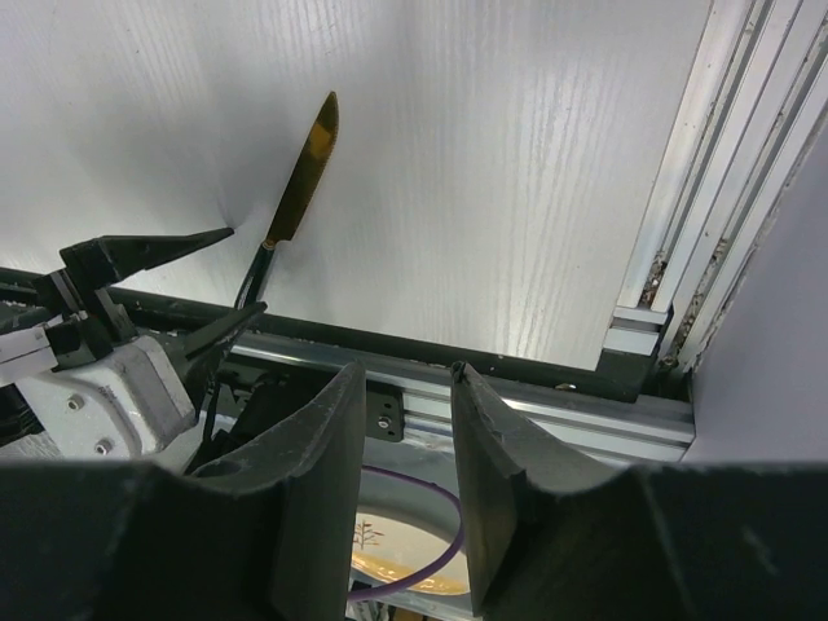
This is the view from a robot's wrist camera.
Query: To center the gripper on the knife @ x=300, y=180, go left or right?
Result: Left
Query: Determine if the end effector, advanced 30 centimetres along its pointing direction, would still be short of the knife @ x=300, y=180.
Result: Nope
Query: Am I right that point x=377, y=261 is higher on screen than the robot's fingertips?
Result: Yep
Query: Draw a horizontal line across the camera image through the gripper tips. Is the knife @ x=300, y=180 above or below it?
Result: Above
